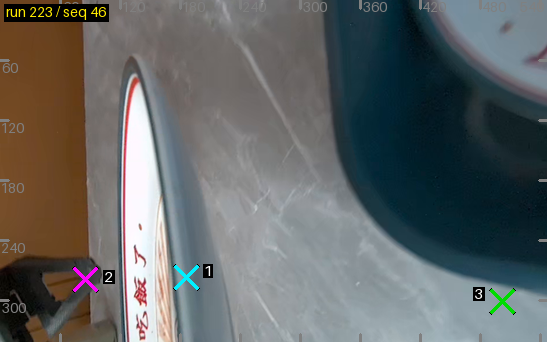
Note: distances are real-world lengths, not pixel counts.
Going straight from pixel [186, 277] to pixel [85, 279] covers 267 millimetres.
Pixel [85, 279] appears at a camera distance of 294 millimetres.
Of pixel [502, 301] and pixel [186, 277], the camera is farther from pixel [502, 301].
